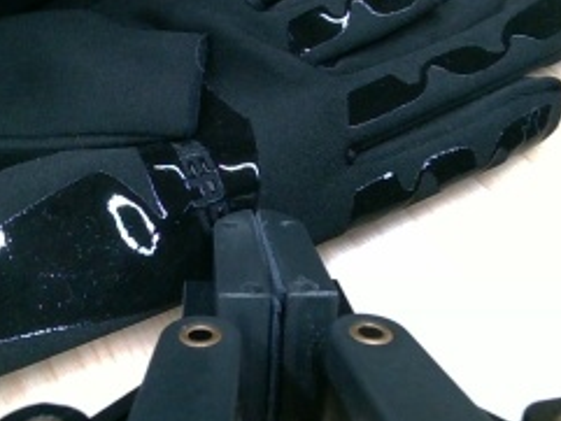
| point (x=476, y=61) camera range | 14.2 centimeters |
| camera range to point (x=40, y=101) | 11.5 centimeters |
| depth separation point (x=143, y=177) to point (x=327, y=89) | 2.6 centimeters |
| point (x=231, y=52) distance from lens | 14.2 centimeters |
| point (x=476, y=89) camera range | 14.0 centimeters |
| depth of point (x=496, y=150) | 13.6 centimeters |
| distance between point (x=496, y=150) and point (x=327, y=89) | 4.6 centimeters |
